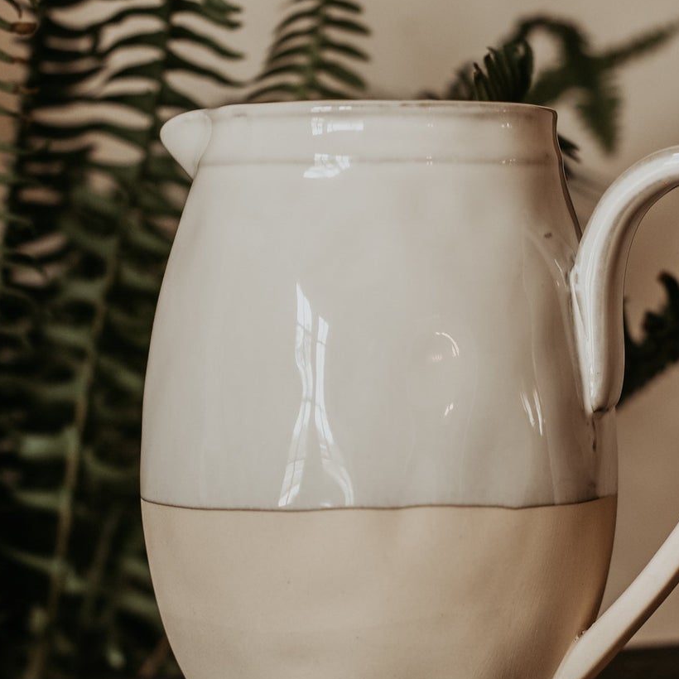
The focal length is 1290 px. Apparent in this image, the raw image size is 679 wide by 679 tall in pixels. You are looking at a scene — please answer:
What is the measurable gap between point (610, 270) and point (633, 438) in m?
0.50

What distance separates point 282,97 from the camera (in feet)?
2.72

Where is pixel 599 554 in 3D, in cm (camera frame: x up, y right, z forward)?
(-8, 10, 49)

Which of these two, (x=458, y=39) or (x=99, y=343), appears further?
(x=458, y=39)

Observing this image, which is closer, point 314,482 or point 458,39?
point 314,482

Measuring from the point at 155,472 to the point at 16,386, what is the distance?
0.75 ft

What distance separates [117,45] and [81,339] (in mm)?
155

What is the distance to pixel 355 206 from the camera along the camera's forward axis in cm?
47

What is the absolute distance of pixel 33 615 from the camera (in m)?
0.74

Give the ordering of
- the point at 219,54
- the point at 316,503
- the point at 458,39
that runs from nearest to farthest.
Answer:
the point at 316,503 < the point at 219,54 < the point at 458,39

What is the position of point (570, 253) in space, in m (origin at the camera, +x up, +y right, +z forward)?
(0.03, 0.09, 0.49)

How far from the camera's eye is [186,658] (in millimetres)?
507

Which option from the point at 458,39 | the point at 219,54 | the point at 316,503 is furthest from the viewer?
the point at 458,39

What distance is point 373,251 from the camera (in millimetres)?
462

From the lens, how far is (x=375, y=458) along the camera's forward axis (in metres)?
0.45

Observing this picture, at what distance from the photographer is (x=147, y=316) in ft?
2.34

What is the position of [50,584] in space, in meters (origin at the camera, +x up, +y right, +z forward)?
(-0.14, -0.16, 0.74)

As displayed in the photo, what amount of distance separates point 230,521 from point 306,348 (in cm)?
7

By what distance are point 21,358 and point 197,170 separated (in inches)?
10.1

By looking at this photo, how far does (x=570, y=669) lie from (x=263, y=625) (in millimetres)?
118

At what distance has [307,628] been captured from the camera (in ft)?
1.52

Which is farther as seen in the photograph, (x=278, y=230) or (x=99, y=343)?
(x=99, y=343)

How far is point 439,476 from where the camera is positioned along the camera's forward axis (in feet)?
1.49
